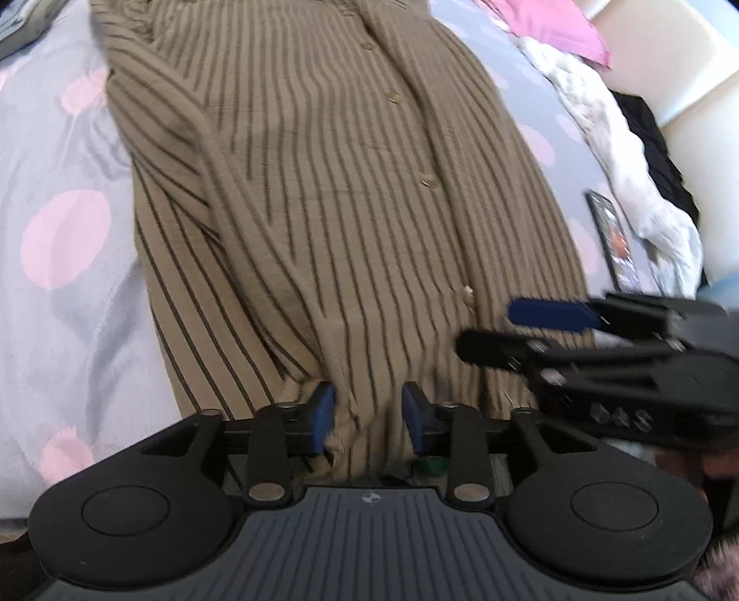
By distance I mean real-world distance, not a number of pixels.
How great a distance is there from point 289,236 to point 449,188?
143mm

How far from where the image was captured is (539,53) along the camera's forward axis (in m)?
0.52

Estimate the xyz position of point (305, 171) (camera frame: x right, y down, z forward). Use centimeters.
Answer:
(-4.5, -9.0, 22.9)

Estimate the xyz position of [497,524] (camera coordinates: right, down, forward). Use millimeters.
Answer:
(22, 39, 48)

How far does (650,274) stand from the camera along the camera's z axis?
389 mm

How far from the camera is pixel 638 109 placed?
60.9cm

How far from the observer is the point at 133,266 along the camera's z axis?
16.6cm

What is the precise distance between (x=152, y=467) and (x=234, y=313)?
5.27 inches

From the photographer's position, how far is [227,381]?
0.17 metres

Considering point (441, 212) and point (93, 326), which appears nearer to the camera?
point (93, 326)

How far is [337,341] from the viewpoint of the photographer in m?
0.20

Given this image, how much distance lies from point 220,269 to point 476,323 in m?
0.18

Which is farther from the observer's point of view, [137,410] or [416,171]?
[416,171]

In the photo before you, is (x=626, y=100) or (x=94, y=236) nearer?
(x=94, y=236)

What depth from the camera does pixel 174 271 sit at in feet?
0.58

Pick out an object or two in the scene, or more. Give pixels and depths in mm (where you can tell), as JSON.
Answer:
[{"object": "phone", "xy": [610, 239], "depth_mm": 366}, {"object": "bed cover", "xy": [65, 239]}, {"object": "white garment", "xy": [624, 150], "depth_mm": 428}, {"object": "pink pillow", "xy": [554, 29]}]

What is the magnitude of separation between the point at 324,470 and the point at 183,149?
0.713 ft

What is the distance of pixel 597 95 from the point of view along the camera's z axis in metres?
0.47
